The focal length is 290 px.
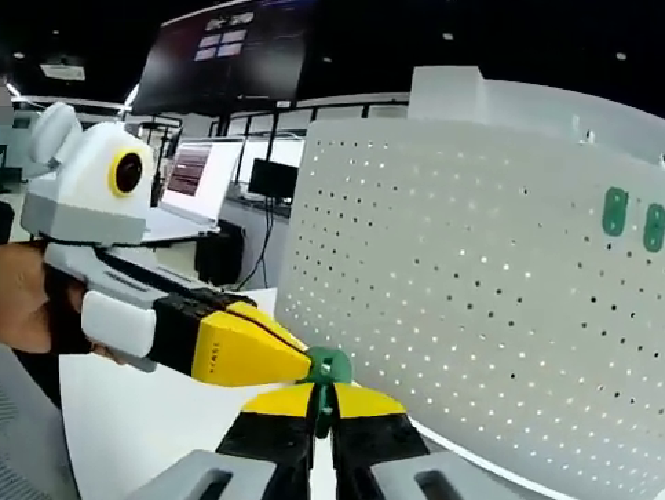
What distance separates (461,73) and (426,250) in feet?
9.779

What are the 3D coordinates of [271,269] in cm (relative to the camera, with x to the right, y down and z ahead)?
(-51.6, 16.6, 245.8)

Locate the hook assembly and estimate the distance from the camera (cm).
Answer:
(328, 365), 12.6 cm

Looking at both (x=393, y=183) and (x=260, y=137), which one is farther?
(x=260, y=137)

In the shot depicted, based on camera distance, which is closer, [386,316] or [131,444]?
[131,444]

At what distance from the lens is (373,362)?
14.55 inches

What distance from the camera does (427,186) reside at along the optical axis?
31.8 centimetres

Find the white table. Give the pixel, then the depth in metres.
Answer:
[136,426], 0.213 metres

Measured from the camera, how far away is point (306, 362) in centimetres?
11.9

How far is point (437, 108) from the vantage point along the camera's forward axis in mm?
2559

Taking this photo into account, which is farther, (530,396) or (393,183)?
(393,183)

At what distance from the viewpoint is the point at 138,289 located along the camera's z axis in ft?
0.321

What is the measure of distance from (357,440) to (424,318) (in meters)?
0.274

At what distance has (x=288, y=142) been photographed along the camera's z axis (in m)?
5.073

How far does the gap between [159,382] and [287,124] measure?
549.0 centimetres

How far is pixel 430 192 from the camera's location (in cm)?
31.6

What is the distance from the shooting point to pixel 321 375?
123 mm

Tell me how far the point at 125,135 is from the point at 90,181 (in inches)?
1.31

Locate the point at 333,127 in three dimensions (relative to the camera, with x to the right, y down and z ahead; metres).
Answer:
(0.004, -0.187, 0.420)
